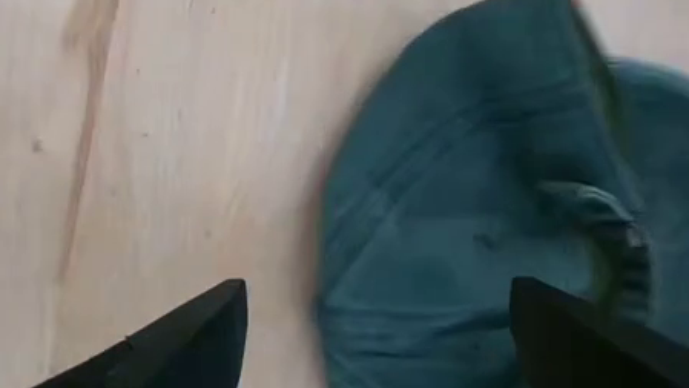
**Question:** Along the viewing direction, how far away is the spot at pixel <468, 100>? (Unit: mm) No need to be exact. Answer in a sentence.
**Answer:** The distance between the lens and the spot at pixel <468, 100> is 186 mm.

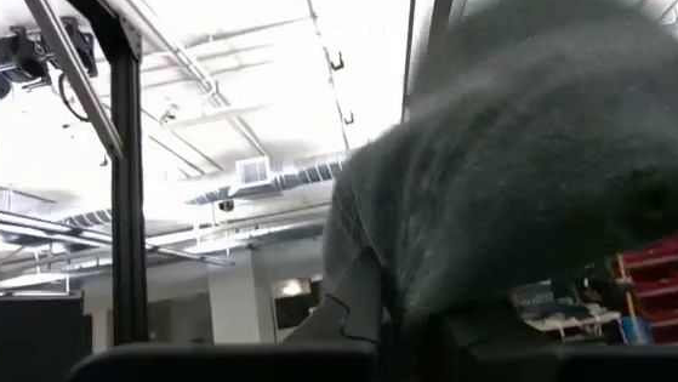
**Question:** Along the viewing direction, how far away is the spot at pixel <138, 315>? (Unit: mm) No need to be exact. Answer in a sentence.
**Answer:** The distance between the lens and the spot at pixel <138, 315> is 575 mm.

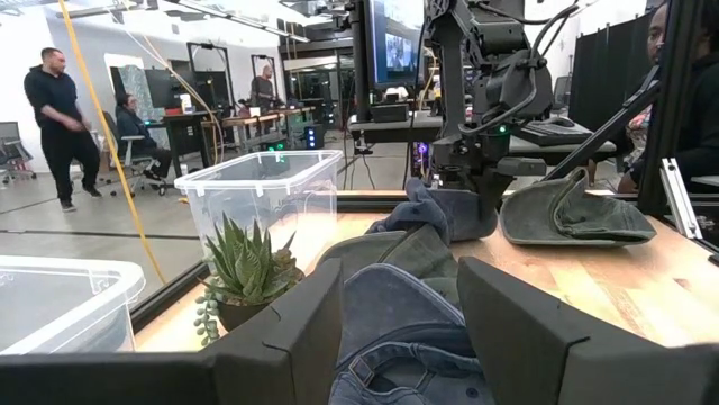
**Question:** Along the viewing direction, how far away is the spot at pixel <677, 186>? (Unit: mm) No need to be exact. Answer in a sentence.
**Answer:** The distance between the lens and the spot at pixel <677, 186> is 625 mm.

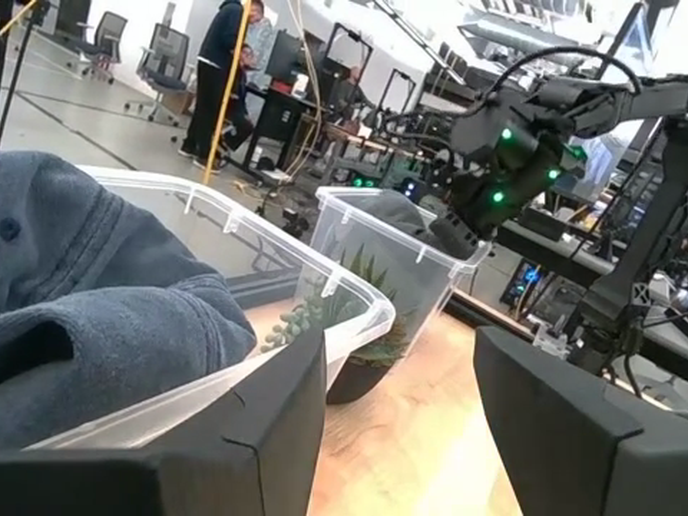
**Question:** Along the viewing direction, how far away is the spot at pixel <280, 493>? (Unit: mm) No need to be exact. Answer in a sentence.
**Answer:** The distance between the lens and the spot at pixel <280, 493> is 68 mm.

